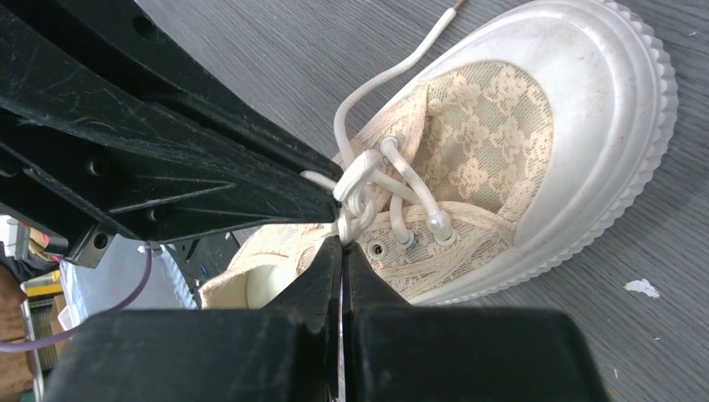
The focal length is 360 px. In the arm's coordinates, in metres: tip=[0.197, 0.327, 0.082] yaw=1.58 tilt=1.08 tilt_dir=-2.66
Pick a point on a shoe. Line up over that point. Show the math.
Shoe: pixel (522, 133)
Where the gripper would land: (426, 240)
Gap right in the picture ≈ 0.064 m
Gap up in the picture ≈ 0.042 m
Picture right, in the arm's axes = (cos(yaw), sin(yaw)) = (cos(1.58), sin(1.58)) = (-0.009, 1.000)
Picture up, in the arm's axes = (-sin(yaw), cos(yaw)) = (-1.000, -0.009)
Move = gap right × picture right + gap up × picture up = 0.064 × (-0.009, 1.000) + 0.042 × (-1.000, -0.009) = (-0.043, 0.064) m
Target = tip + move = (0.197, 0.327) + (-0.043, 0.064) = (0.154, 0.391) m
Length of the move = √((-0.043)² + 0.064²) = 0.077 m
Lined up to begin with (within 0.02 m)? 0.077 ≥ 0.02, so no
